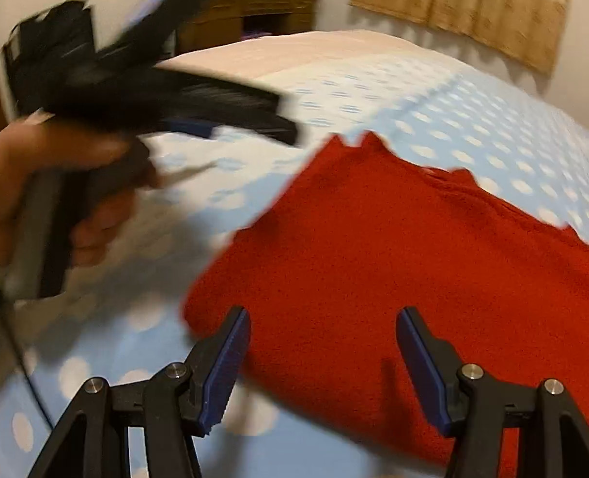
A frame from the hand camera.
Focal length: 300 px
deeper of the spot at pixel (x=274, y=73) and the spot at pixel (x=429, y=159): the spot at pixel (x=274, y=73)
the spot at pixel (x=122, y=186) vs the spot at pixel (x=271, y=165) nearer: the spot at pixel (x=122, y=186)
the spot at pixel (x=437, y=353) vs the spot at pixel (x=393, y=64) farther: the spot at pixel (x=393, y=64)
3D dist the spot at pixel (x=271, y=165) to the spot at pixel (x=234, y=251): 5.4in
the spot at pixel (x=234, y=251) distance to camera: 6.8in
